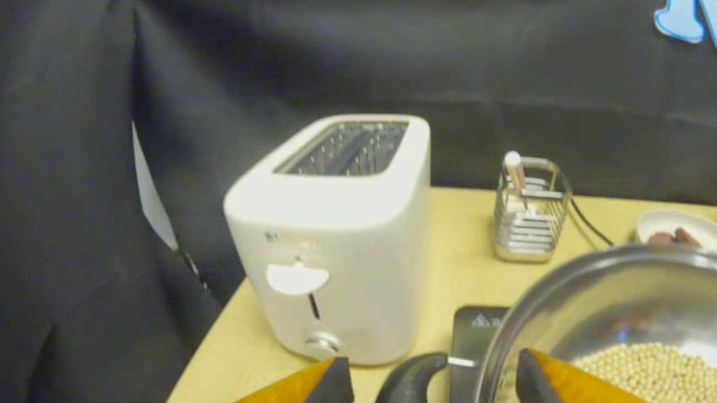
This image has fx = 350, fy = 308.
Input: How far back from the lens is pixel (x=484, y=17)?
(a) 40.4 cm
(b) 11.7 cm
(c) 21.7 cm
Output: (a)
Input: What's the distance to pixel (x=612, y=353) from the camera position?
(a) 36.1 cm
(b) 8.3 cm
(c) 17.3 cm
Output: (c)
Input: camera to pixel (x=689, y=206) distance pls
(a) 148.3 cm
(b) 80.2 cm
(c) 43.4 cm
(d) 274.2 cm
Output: (c)
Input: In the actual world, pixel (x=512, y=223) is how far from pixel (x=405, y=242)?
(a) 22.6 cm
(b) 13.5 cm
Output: (a)
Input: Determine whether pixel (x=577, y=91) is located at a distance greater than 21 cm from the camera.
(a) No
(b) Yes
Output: (b)
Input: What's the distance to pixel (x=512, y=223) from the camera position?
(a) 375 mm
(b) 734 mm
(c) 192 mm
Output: (a)
